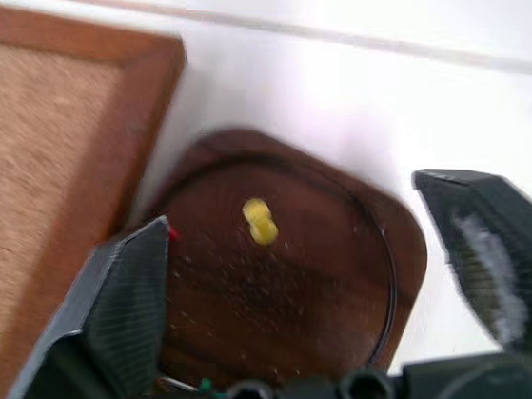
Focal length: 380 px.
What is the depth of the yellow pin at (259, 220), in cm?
12.7
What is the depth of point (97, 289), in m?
0.068
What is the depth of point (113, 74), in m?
0.137
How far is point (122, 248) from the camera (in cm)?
7.9
